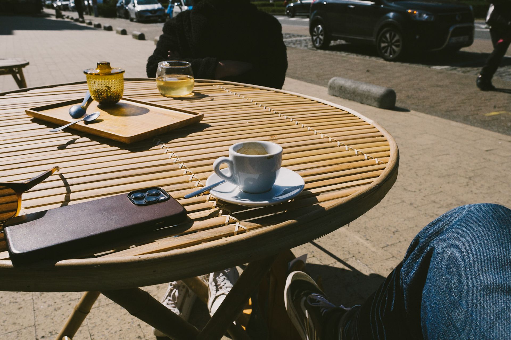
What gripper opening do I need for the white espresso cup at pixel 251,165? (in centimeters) 6.1 centimeters
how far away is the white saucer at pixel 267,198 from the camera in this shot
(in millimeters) 650 millimeters
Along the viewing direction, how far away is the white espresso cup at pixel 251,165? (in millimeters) 639 millimeters
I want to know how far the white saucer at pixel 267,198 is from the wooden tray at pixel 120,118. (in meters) 0.376 meters
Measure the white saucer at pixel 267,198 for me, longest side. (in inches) 4.4 inches
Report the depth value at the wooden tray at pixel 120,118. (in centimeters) 91.8 centimeters
